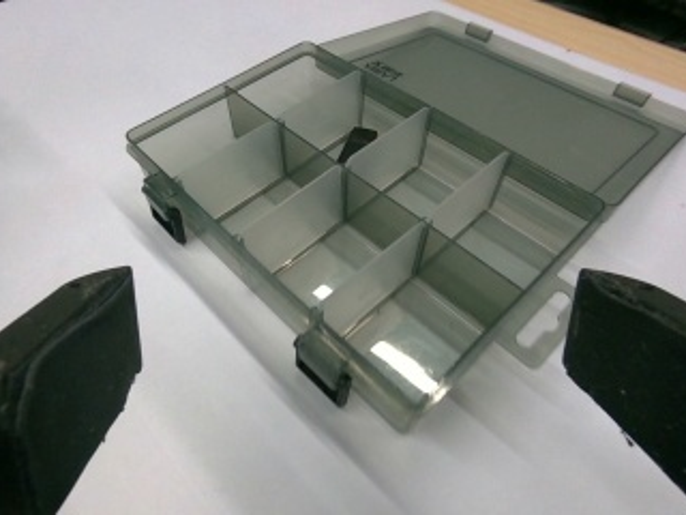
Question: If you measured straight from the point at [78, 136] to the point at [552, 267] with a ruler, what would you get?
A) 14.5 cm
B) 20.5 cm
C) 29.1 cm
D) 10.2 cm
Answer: C

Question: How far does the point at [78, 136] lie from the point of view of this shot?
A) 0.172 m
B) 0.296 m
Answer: B

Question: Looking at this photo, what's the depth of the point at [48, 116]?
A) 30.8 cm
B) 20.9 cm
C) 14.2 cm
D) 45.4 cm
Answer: A

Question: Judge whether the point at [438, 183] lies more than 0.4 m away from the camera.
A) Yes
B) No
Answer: B

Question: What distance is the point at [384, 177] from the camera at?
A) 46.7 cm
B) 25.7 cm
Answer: B

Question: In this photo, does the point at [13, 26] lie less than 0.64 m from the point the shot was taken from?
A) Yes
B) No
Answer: A

